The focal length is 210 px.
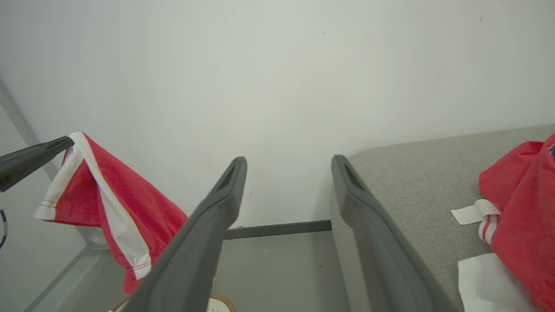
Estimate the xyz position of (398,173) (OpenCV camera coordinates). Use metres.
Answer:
(0.205, 0.035, 0.363)

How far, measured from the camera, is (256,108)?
504 mm

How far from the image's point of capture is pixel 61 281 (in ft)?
1.861

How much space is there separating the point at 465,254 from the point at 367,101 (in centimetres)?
35.2

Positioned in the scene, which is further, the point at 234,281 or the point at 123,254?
the point at 234,281

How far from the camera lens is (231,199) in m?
0.082

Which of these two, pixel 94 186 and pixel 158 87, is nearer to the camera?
pixel 94 186

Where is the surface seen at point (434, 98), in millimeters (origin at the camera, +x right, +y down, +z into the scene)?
(353, -125, 476)

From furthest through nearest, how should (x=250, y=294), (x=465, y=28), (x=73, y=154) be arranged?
(x=250, y=294) → (x=465, y=28) → (x=73, y=154)

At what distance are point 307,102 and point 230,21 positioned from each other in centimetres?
23.1

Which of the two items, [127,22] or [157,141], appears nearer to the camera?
[127,22]

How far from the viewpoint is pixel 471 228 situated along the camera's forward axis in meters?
0.239

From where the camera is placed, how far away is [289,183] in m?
0.604

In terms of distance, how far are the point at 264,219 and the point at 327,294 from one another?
0.876 feet

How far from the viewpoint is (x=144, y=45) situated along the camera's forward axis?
444mm

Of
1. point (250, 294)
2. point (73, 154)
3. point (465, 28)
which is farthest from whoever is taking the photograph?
point (250, 294)

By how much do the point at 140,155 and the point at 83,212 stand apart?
0.385 meters

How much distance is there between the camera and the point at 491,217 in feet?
0.753

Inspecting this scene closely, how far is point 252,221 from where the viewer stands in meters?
0.679

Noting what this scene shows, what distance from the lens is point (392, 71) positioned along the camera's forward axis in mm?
454

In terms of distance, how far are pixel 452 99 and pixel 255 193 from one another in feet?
1.778

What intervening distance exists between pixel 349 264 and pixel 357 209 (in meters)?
0.338

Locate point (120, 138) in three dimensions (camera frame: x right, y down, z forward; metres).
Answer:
(-0.417, -0.038, 0.552)
